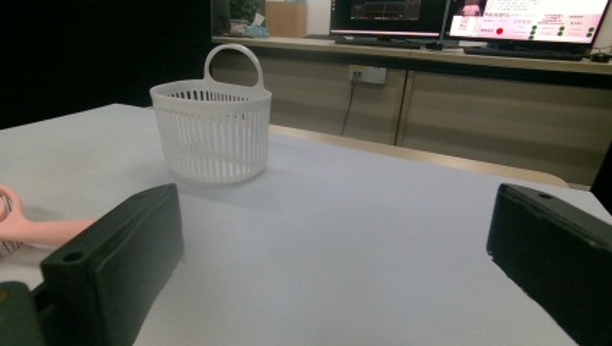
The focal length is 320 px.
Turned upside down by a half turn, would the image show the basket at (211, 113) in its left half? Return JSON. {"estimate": "no"}
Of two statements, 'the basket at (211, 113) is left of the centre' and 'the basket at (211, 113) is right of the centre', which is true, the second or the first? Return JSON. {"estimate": "the first"}
